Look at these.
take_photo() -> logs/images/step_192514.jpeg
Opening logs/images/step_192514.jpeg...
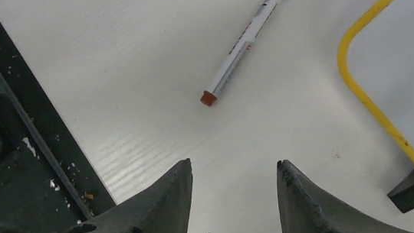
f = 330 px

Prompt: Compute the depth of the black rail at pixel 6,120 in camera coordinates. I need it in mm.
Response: Roughly 240 mm from the viewpoint.

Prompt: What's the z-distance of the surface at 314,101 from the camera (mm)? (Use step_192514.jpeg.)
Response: 230 mm, roughly.

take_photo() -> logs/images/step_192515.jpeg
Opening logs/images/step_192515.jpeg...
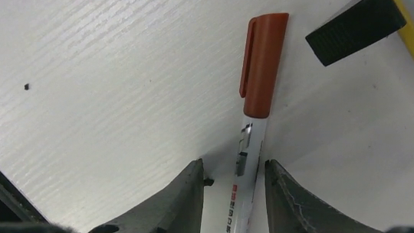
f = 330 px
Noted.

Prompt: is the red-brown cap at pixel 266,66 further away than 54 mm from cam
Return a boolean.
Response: true

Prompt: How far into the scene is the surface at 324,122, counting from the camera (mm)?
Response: 140 mm, roughly.

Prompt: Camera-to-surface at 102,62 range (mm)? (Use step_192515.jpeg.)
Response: Close to 144 mm.

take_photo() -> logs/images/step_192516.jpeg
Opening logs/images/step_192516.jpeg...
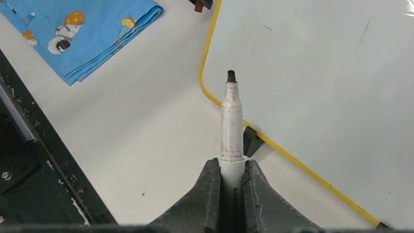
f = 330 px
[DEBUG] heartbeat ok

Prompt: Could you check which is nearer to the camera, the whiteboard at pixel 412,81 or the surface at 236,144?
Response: It looks like the surface at 236,144 is nearer.

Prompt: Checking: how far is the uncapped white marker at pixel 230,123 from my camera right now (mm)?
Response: Looks like 121 mm.

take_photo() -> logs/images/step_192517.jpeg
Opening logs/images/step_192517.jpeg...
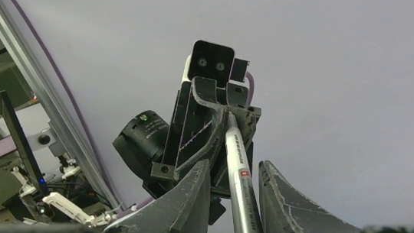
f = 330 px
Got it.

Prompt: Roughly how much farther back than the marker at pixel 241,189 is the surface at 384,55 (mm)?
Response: It's 520 mm farther away.

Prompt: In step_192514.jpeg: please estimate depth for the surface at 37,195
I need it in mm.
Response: About 230 mm.

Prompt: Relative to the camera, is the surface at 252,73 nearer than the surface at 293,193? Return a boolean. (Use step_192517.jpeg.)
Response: false

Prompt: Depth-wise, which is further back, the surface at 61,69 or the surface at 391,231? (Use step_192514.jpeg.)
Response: The surface at 61,69 lies farther out.

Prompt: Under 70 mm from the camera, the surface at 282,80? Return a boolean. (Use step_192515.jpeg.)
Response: false

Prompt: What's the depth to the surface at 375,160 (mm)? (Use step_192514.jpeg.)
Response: The surface at 375,160 sits about 219 mm away.

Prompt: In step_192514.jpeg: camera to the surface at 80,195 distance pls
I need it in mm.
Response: That's 232 mm.

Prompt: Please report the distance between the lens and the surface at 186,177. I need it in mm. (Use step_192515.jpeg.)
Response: 118 mm.

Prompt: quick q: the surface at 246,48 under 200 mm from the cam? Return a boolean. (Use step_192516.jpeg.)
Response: false

